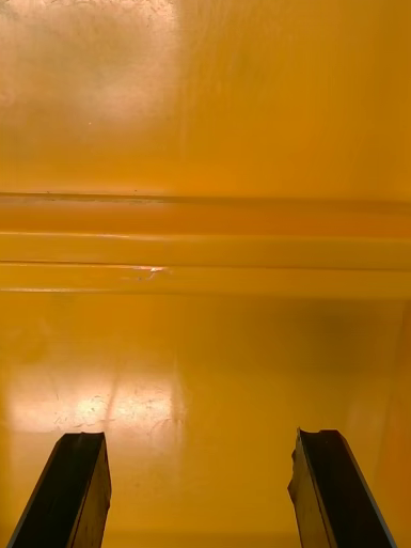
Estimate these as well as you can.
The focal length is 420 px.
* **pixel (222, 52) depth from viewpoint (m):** 0.22
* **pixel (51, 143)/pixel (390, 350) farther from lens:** pixel (390, 350)
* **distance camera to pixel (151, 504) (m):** 0.33
